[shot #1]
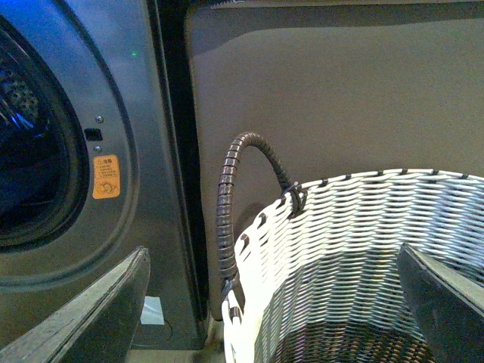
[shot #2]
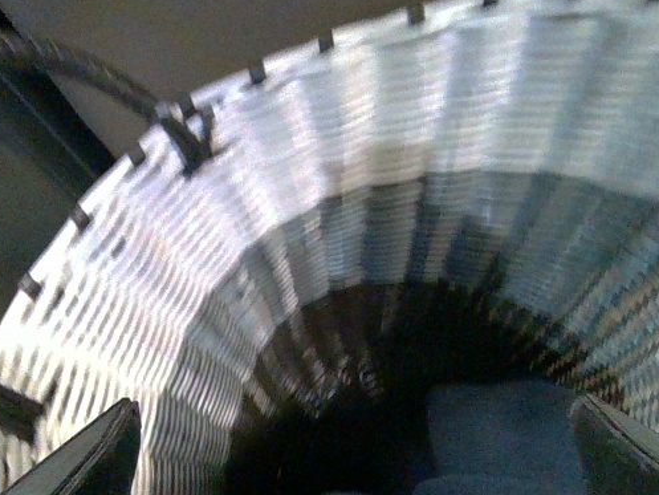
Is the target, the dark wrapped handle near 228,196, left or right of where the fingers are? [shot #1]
left
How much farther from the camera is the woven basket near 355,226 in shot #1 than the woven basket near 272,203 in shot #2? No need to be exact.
62 millimetres
